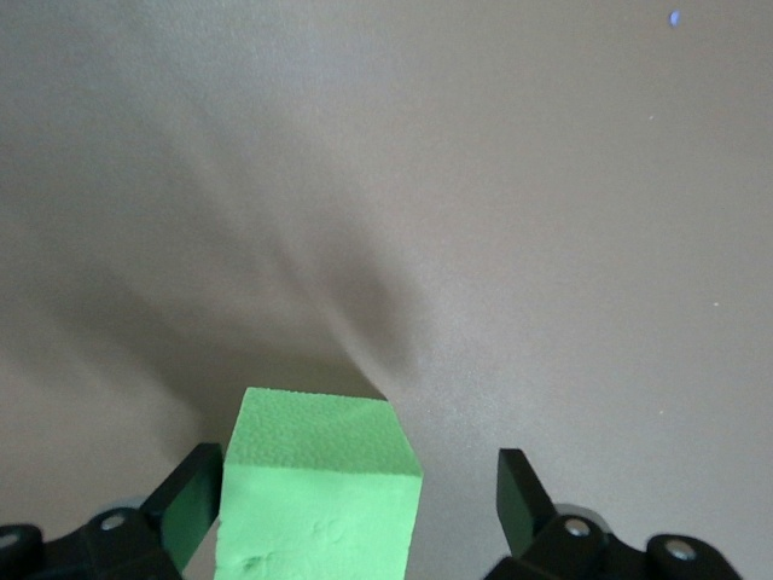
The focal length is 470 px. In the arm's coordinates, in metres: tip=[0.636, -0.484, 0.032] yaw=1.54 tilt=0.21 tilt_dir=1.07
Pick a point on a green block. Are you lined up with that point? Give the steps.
Green block: at (323, 476)
Where the gripper would land: (360, 472)
Gap right in the picture ~ -0.014 m
Gap up in the picture ~ 0.016 m
Picture right, in the arm's axes = (cos(yaw), sin(yaw)) = (cos(1.54), sin(1.54)) = (0.031, 1.000)
Picture up, in the arm's axes = (-sin(yaw), cos(yaw)) = (-1.000, 0.031)
Move = gap right * picture right + gap up * picture up = -0.014 * (0.031, 1.000) + 0.016 * (-1.000, 0.031) = (-0.016, -0.014) m
Goal = tip + move = (0.636, -0.484) + (-0.016, -0.014) = (0.620, -0.498) m
Length of the move = sqrt((-0.016)**2 + (-0.014)**2) = 0.021 m
Lined up (within 0.02 m)? 0.021 >= 0.02, so no
